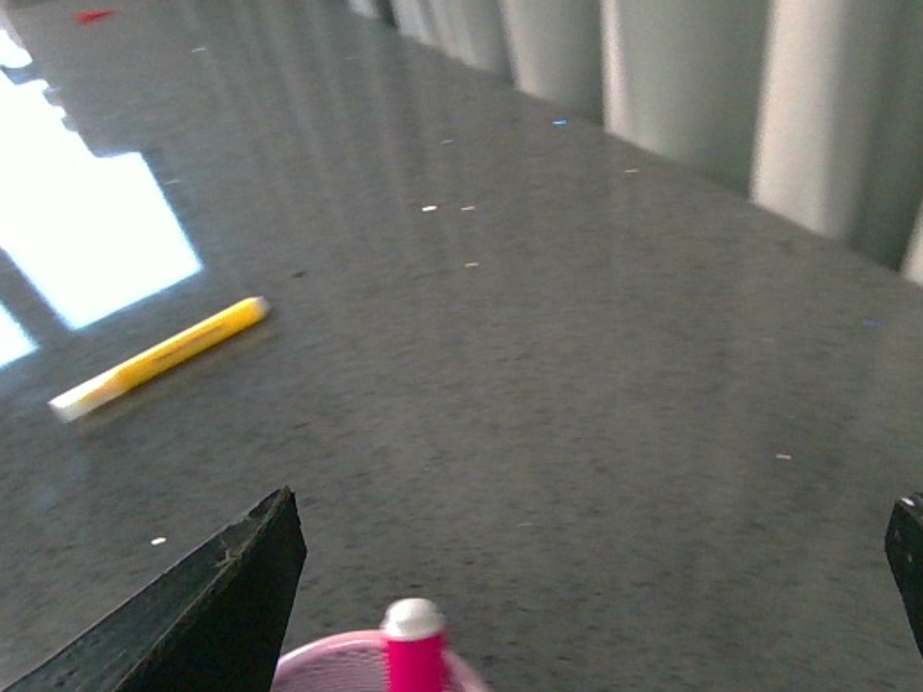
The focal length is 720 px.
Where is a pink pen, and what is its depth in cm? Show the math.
Position in the image: (413, 622)
Edge pixels: (389, 687), (443, 686)
Apparent size = √((443 - 389)² + (687 - 686)²) = 54 px
True size ≈ 1.3 cm
Depth = focal length × true size / apparent size = 720 × 1.3 / 54 = 17.3 cm
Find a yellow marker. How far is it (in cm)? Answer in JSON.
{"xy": [219, 327], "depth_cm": 46.0}
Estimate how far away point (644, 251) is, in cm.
48.7
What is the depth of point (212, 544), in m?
0.085
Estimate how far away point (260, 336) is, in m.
0.465
